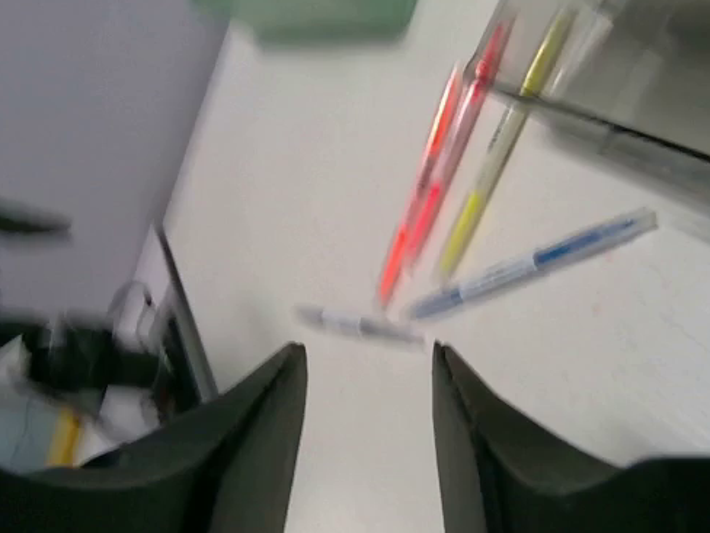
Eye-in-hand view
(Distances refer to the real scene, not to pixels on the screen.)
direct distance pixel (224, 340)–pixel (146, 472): 0.51 m
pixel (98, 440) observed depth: 0.85 m
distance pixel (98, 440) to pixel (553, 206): 0.81 m
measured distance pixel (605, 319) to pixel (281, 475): 0.16 m
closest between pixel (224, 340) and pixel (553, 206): pixel (553, 206)
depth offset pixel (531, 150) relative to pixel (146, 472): 0.21 m
